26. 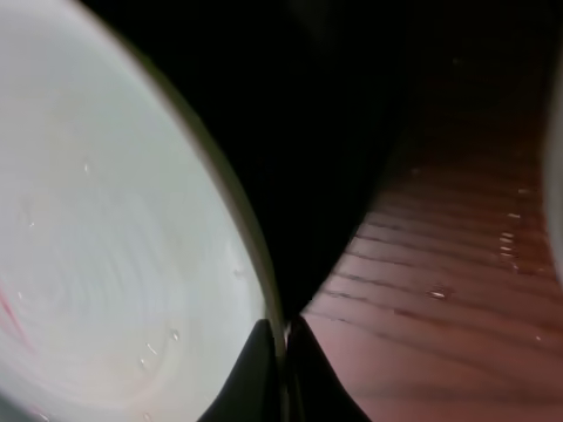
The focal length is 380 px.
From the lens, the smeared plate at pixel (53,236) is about 4.6 inches away.
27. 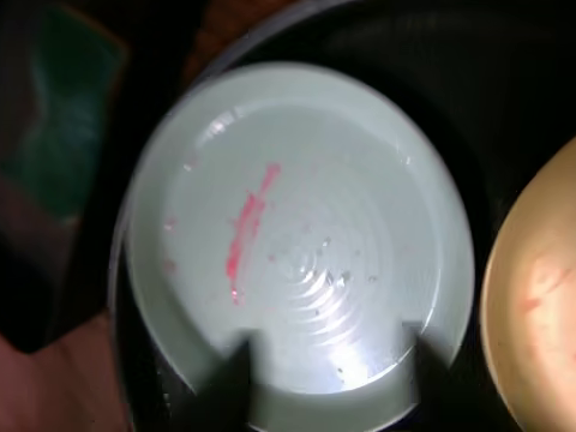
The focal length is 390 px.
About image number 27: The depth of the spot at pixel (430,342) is 6.6 inches.
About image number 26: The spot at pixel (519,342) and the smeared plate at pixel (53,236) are 5.8 inches apart.
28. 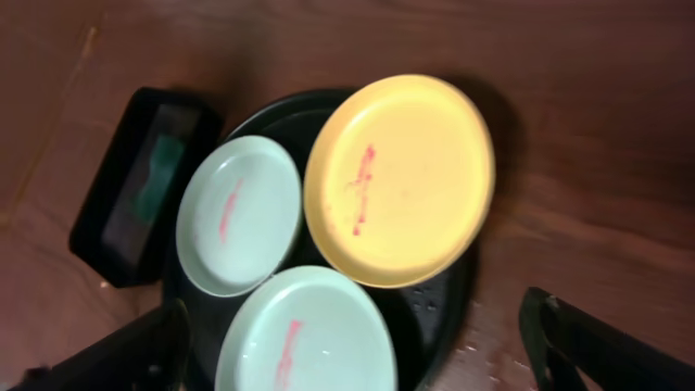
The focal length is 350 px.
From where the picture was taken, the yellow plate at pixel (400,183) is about 12.5 inches away.
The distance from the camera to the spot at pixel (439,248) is 11.0 inches.
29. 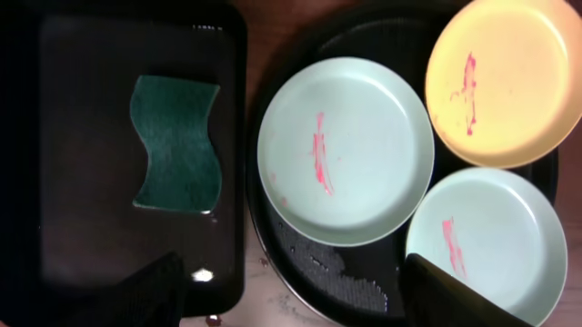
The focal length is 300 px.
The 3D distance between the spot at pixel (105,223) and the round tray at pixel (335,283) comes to 9.2 inches.
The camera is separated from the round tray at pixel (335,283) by 12.3 inches.
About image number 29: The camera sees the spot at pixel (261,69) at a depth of 11.6 inches.
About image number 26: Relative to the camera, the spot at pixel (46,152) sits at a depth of 4.2 inches.
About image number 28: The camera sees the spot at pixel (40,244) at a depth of 25.2 inches.
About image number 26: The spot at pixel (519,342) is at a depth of 4.5 inches.
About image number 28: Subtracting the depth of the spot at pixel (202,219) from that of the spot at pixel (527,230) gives -6.6 inches.
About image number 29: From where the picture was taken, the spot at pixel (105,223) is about 10.6 inches away.
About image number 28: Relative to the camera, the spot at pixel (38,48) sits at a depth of 31.5 inches.
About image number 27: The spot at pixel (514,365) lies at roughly 6.0 inches from the camera.
